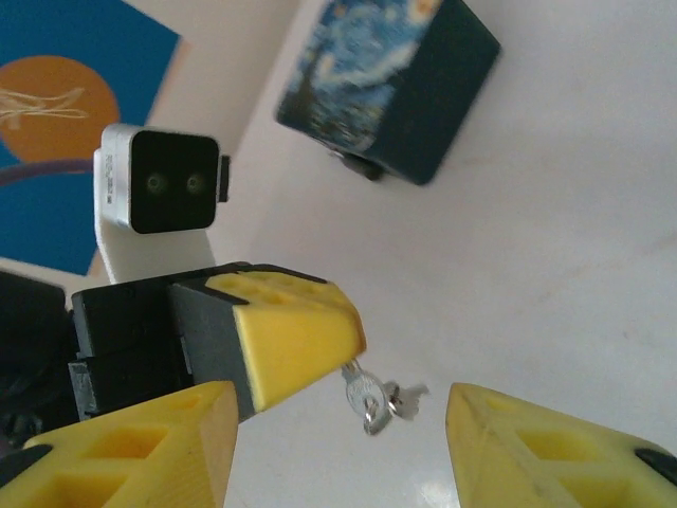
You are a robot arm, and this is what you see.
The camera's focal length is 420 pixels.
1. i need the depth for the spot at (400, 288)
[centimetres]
~32.4 cm.
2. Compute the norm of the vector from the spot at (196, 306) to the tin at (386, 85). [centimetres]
~21.1 cm.
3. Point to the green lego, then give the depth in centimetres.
The camera can't see the green lego from here.
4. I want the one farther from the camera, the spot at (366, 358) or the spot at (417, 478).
The spot at (366, 358).
